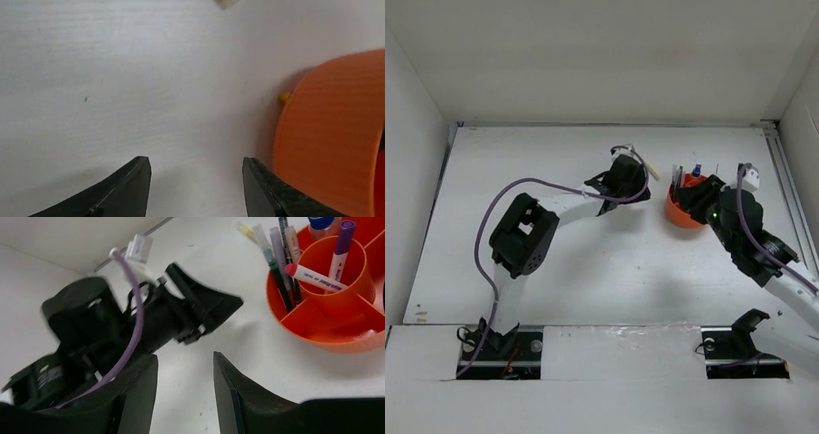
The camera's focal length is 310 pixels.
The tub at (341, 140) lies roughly 78mm from the fingertips.
